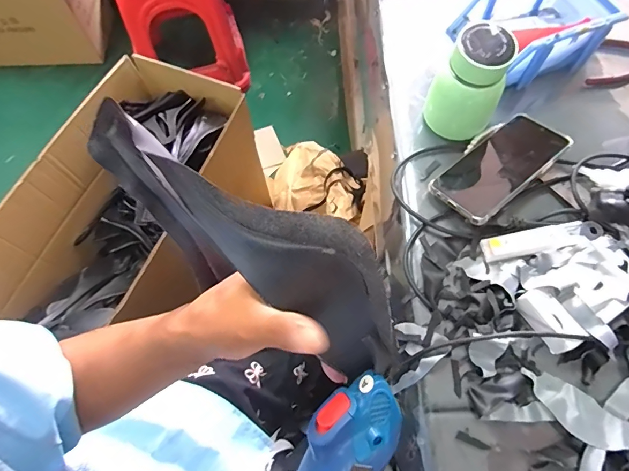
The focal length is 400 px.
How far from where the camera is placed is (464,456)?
0.377m

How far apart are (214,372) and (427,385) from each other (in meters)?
0.291

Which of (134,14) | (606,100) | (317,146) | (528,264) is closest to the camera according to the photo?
(528,264)

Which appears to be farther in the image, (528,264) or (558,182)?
(558,182)

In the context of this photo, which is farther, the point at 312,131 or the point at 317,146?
the point at 312,131

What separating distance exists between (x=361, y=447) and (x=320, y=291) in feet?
0.292

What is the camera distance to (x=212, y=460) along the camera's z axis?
0.478 metres

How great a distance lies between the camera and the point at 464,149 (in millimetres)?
506

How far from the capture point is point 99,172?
100.9 centimetres

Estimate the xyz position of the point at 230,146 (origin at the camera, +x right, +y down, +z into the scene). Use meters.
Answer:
(-0.183, -0.193, 0.876)

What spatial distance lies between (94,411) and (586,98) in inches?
27.78

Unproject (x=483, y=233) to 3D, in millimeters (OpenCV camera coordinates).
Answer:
(190, -3, 456)

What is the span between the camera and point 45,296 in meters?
0.968

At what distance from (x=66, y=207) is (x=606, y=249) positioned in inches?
41.31

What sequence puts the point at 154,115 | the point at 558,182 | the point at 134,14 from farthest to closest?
1. the point at 134,14
2. the point at 154,115
3. the point at 558,182

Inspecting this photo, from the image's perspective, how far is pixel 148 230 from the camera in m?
0.971

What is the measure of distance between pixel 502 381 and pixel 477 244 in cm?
14.6

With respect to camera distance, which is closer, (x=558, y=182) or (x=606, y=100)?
(x=558, y=182)

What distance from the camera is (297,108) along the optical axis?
1.656m

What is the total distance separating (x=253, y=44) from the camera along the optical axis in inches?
70.45

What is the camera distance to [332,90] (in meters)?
1.676

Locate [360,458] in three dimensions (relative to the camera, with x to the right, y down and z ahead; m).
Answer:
(0.025, 0.123, 0.223)

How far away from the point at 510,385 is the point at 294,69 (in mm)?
1605
